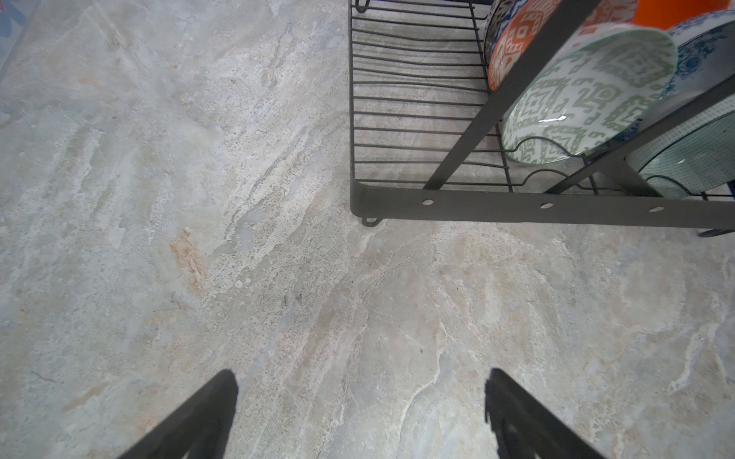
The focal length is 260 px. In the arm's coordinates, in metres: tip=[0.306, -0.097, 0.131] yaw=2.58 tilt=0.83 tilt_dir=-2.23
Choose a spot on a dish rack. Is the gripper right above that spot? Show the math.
Dish rack: at (409, 136)
Where the gripper would land: (347, 356)
Gap right in the picture: about 0.063 m
Gap up in the picture: about 0.202 m
Picture right, in the arm's axes = (cos(yaw), sin(yaw)) = (cos(2.58), sin(2.58)) = (-0.846, 0.533)
Picture up, in the arm's axes = (-sin(yaw), cos(yaw)) = (-0.533, -0.846)
Move = gap right * picture right + gap up * picture up = 0.063 * (-0.846, 0.533) + 0.202 * (-0.533, -0.846) = (-0.161, -0.137) m
Goal = tip + move = (0.306, -0.097) + (-0.161, -0.137) = (0.145, -0.234) m
Distance to move = sqrt((-0.161)^2 + (-0.137)^2) = 0.211 m
Lined up (within 0.02 m)? 0.211 >= 0.02, so no
